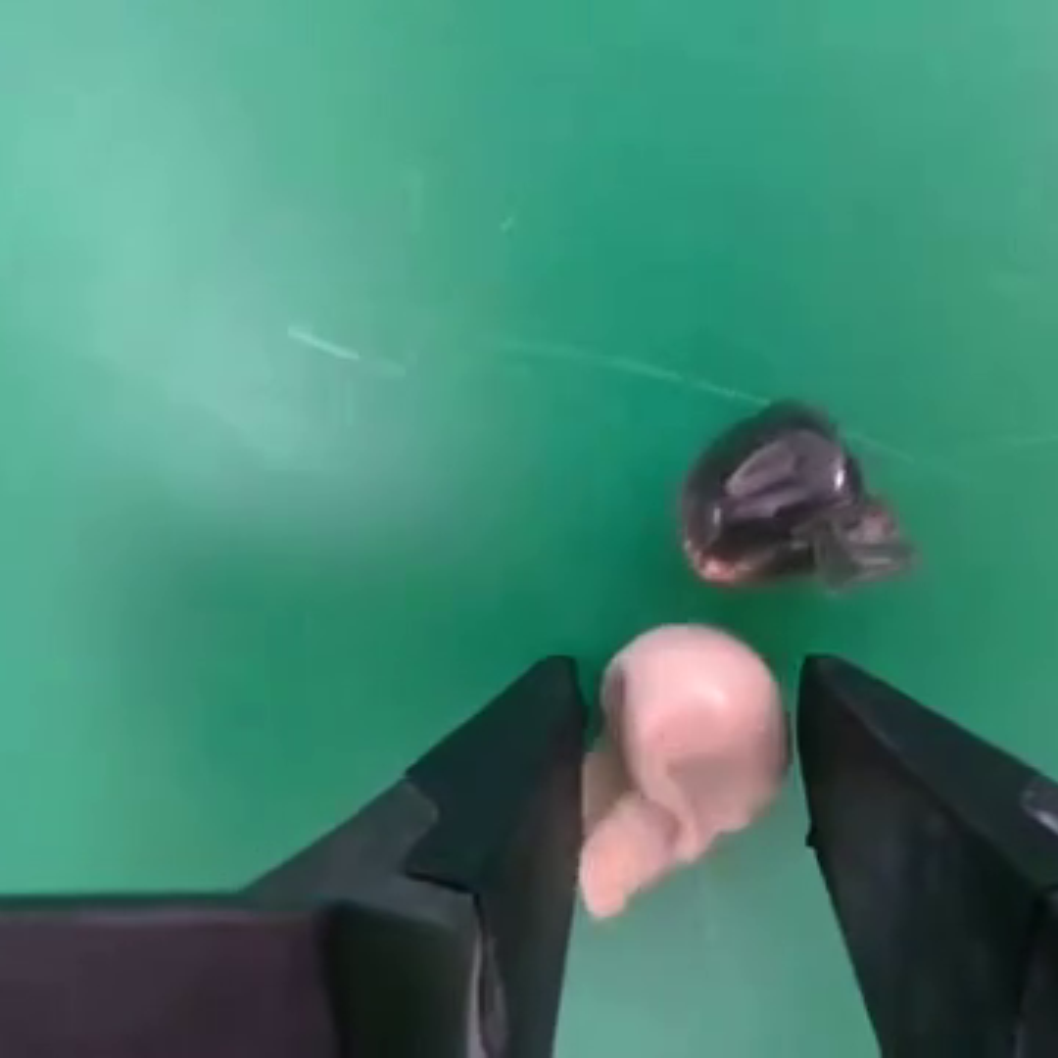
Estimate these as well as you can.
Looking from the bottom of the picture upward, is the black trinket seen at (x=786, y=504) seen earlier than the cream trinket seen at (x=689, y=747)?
no
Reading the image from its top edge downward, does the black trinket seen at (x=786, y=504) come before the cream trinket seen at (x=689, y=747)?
yes
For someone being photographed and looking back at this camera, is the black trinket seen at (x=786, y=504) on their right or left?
left
